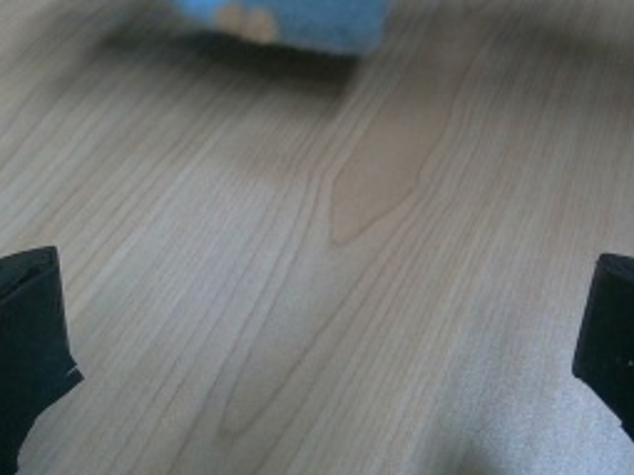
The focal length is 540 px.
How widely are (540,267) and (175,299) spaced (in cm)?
9.6

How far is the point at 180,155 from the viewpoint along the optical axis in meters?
0.171

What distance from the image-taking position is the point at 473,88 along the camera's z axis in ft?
0.633

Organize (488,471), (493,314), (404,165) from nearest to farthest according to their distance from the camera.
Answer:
1. (488,471)
2. (493,314)
3. (404,165)

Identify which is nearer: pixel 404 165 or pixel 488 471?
pixel 488 471

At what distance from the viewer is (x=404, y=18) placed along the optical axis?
0.718ft

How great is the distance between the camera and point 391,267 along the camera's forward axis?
0.479 feet

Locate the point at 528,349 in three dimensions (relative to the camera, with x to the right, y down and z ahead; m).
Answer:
(0.050, 0.027, 0.132)

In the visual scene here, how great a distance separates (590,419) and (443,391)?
0.104 ft

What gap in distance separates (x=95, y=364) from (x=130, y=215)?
47mm

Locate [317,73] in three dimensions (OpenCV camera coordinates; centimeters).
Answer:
(0.0, -5.9, 19.7)

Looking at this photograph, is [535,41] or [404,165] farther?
[535,41]

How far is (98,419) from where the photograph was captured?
11.8 centimetres

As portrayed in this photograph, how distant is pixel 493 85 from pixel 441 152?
4.0 centimetres

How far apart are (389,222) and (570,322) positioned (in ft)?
0.171

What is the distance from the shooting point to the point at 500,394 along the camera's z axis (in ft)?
0.411

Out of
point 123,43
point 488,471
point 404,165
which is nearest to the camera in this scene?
point 488,471

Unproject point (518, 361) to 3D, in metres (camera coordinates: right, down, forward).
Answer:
(0.047, 0.029, 0.130)

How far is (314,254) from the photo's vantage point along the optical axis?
0.485ft

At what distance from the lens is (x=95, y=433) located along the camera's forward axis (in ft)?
0.380

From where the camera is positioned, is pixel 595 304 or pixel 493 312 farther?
pixel 493 312

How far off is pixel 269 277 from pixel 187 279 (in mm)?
22

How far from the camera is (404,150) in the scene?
0.568 ft
